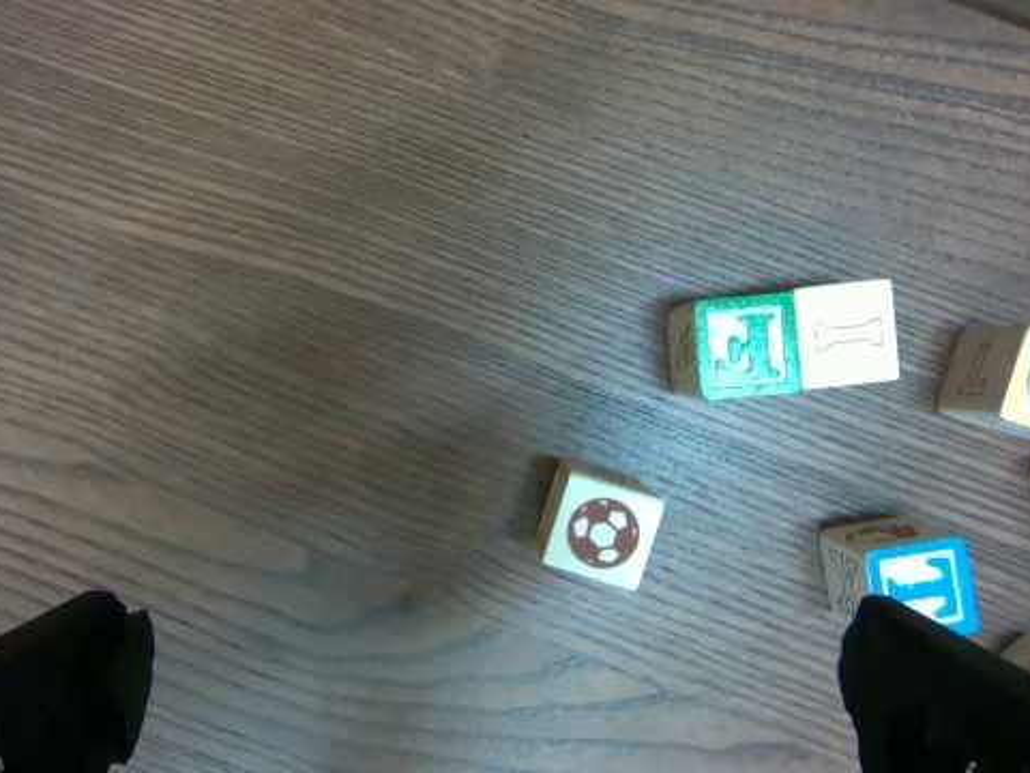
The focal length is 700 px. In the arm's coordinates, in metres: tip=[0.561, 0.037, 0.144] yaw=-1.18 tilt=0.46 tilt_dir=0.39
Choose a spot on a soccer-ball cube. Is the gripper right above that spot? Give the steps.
Soccer-ball cube: pixel (597, 529)
Going straight down, the gripper lands at: (466, 486)
Error right in the image ≈ 0.040 m
Error up in the image ≈ -0.009 m
Image right, in the arm's axes = (cos(yaw), sin(yaw)) = (cos(-1.18), sin(-1.18)) = (0.381, -0.925)
Image up, in the arm's axes = (-sin(yaw), cos(yaw)) = (0.925, 0.381)
Move = error right × image right + error up × image up = 0.040 × (0.381, -0.925) + (-0.009) × (0.925, 0.381) = (0.007, -0.040) m
New position = tip + move = (0.561, 0.037) + (0.007, -0.040) = (0.568, -0.003) m
Length of the move = √(0.007² + (-0.040)²) = 0.041 m
Lined up (within 0.02 m)? 0.041 ≥ 0.02, so no
